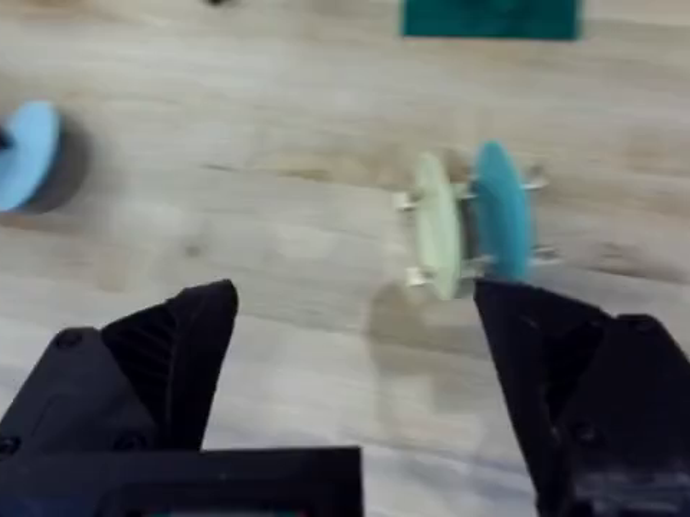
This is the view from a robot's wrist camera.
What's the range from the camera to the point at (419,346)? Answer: 0.463 m
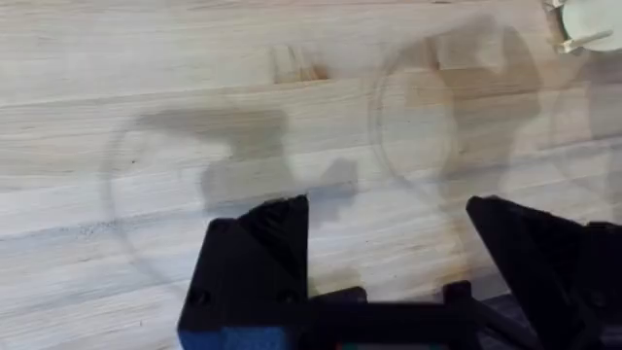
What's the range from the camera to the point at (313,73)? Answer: 0.456 m
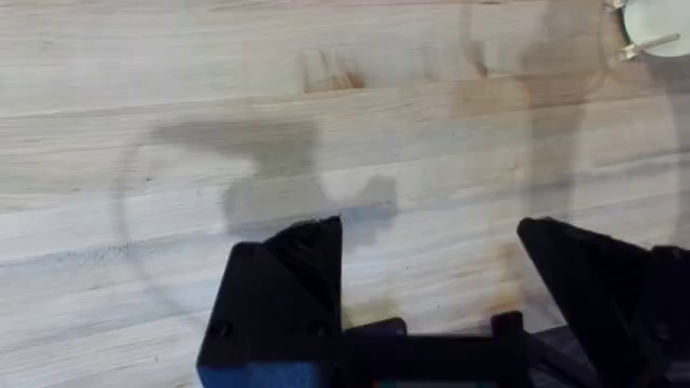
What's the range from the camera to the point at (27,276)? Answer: 0.394 m
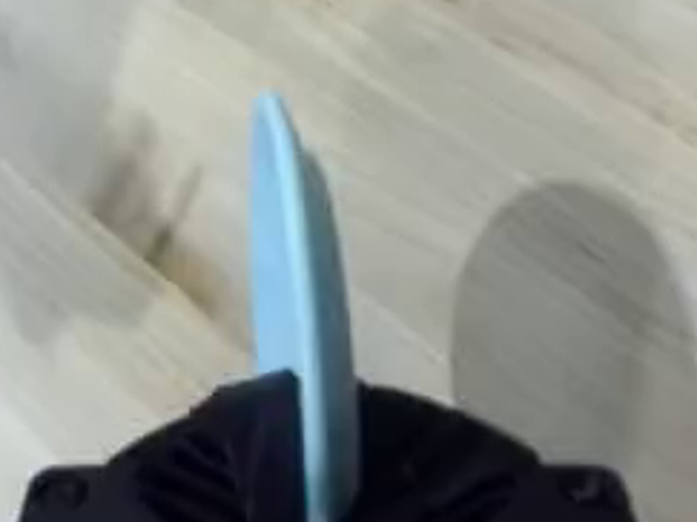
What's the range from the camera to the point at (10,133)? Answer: 0.455 m
